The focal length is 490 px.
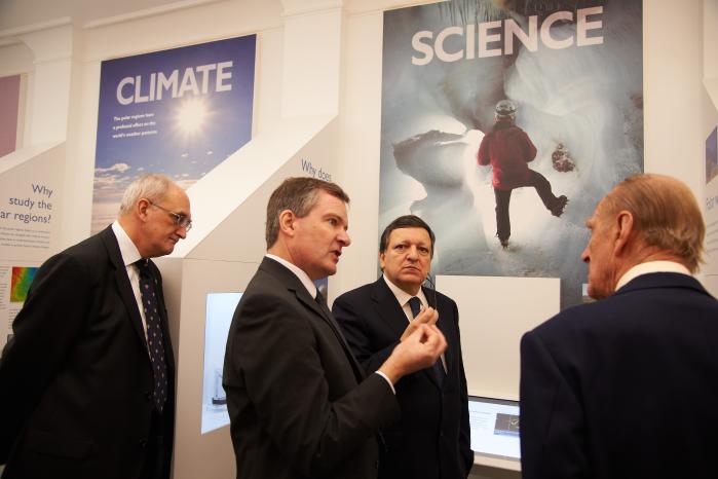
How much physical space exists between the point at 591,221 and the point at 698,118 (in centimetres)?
245

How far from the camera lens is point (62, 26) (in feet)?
16.4

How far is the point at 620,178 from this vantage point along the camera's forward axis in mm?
3105

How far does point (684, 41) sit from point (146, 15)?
4.53 m

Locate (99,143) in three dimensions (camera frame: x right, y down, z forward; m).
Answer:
(-2.60, -0.96, 4.91)

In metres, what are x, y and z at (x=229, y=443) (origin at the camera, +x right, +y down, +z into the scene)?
(-0.60, 0.95, 2.28)

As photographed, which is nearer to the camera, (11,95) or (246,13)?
(246,13)

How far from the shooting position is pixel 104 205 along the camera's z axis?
4.83 m

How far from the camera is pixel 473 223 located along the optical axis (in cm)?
343

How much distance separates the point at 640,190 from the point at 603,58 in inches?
102

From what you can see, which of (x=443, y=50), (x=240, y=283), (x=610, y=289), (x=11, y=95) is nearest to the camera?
(x=610, y=289)

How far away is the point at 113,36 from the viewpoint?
493 centimetres

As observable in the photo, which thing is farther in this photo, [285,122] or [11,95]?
[11,95]

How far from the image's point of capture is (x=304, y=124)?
3672mm

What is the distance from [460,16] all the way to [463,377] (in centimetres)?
264

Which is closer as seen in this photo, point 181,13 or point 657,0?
point 657,0

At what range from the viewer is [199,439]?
205cm

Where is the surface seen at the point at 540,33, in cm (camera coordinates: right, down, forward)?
(125, -142, 337)

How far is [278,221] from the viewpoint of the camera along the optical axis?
4.91ft

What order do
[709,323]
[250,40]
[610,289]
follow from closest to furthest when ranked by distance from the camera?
[709,323] → [610,289] → [250,40]

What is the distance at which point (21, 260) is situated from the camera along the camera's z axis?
4.20 meters

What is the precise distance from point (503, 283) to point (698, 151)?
4.58 ft

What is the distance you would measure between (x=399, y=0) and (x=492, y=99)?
3.64ft
